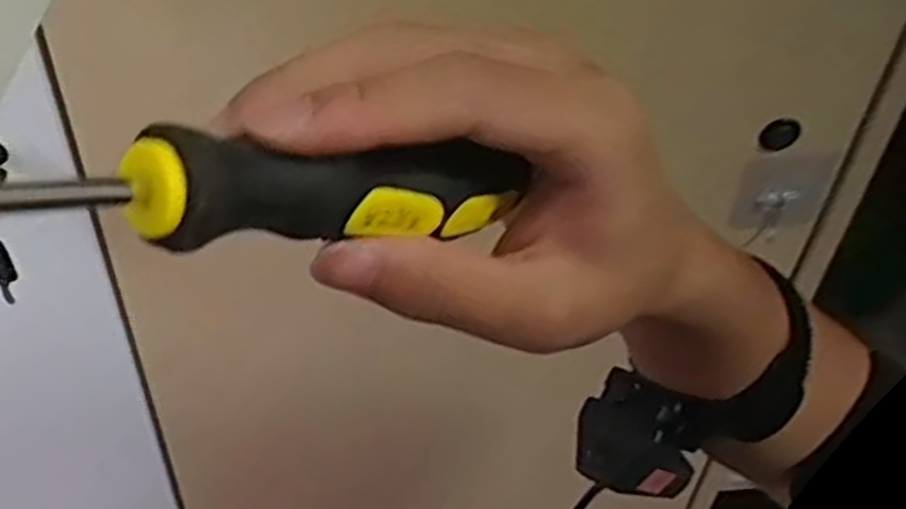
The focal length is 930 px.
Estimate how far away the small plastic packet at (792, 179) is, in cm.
56.3
